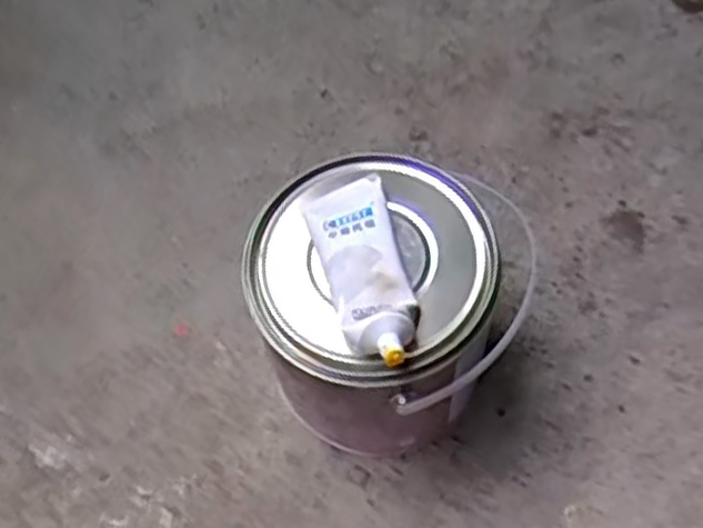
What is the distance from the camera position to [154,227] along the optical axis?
0.75m

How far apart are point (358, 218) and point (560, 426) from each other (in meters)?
0.25

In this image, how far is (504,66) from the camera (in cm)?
80.7

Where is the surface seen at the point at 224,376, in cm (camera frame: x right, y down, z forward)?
(-9.8, 8.7, 67.8)

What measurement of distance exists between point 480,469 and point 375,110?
328mm

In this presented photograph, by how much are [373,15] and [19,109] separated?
13.37 inches

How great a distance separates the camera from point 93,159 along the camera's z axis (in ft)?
2.57

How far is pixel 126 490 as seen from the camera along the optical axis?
64.2 cm

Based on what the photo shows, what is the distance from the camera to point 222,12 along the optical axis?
0.84m

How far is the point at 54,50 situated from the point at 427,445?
0.52 metres

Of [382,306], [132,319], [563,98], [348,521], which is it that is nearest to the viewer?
[382,306]

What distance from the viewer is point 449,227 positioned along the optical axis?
1.733ft

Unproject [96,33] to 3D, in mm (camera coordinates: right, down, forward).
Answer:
(-246, -221, 845)

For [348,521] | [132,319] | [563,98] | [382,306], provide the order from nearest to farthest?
[382,306] → [348,521] → [132,319] → [563,98]

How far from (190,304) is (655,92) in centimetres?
44.8

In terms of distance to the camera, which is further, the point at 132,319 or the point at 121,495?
the point at 132,319

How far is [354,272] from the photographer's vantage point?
50.5 centimetres

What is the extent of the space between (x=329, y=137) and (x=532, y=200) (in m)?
0.18

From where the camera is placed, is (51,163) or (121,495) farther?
(51,163)

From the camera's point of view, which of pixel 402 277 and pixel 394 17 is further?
pixel 394 17

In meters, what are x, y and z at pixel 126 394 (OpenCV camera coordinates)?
(-0.173, 0.100, 0.674)

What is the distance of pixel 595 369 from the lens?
667 millimetres

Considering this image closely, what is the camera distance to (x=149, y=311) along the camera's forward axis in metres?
0.71
